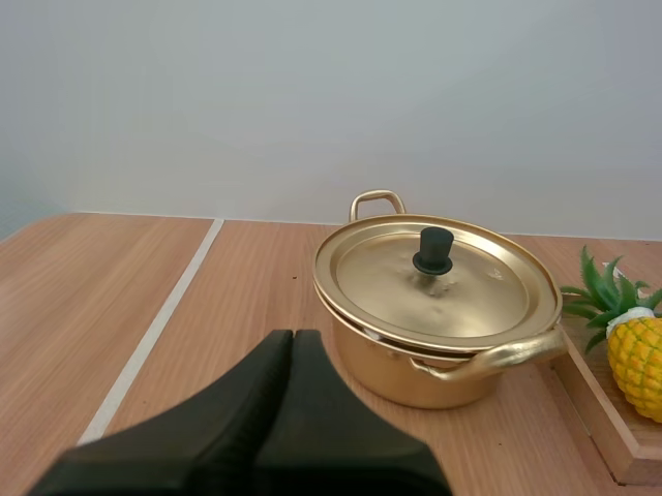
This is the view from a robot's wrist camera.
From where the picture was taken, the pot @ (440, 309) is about 24.9 centimetres away.
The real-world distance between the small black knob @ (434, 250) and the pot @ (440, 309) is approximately 4.3 centimetres.
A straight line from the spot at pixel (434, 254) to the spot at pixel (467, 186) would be 22.6 centimetres long.
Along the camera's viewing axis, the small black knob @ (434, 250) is 27.2 centimetres out.
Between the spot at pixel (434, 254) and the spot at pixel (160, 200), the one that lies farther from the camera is the spot at pixel (160, 200).
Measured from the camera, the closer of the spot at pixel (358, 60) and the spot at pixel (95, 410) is the spot at pixel (95, 410).
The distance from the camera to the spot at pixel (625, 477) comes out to 23.1 centimetres.
